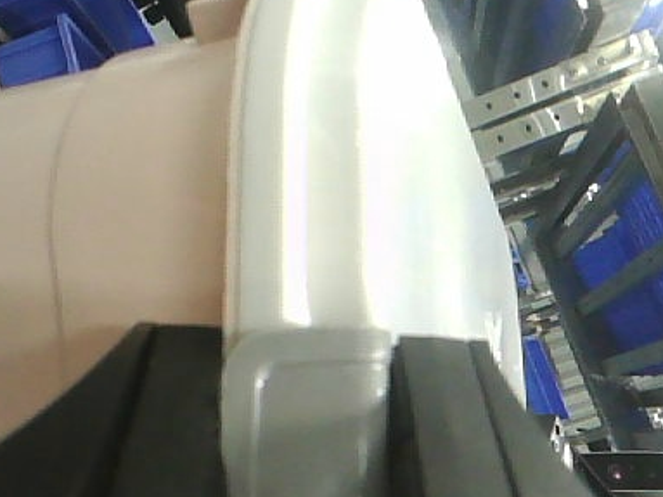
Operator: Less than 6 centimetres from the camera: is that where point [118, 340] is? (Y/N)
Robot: N
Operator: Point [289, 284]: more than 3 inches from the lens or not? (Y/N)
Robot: Y
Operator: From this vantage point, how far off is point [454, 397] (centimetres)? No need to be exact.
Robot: 9 centimetres or so.
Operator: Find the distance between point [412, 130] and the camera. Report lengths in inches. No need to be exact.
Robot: Maybe 5 inches.
